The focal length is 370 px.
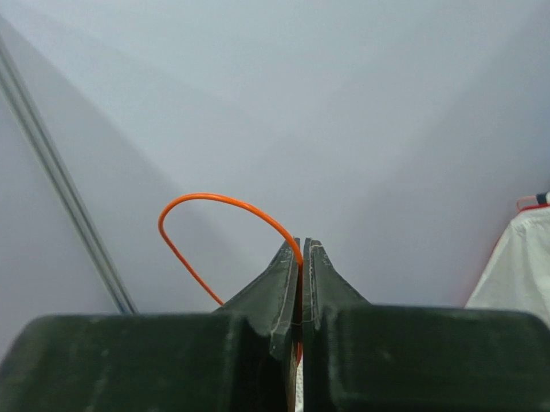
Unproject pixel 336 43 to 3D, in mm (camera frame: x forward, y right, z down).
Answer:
(570, 97, -254)

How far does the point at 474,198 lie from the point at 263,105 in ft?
1.32

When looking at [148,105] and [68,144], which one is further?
[68,144]

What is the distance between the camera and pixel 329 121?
2.068 ft

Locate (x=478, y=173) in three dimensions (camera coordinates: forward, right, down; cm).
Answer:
(59.4, 34.0, -5.4)

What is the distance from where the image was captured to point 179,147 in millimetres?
747

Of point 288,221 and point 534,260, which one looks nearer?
point 534,260

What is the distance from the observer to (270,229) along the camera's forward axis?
78.0cm

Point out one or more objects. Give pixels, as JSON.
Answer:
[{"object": "thin orange wire", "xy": [197, 197]}]

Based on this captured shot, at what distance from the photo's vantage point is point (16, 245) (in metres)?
0.79

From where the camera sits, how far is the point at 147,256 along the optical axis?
0.93 metres

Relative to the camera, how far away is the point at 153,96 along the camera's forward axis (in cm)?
71.1

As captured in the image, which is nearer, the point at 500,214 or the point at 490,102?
the point at 490,102

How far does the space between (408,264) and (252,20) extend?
526mm

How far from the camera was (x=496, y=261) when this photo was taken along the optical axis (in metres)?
0.59

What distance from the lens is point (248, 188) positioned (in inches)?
29.31

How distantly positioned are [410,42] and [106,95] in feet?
1.87

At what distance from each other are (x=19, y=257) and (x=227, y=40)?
615 mm
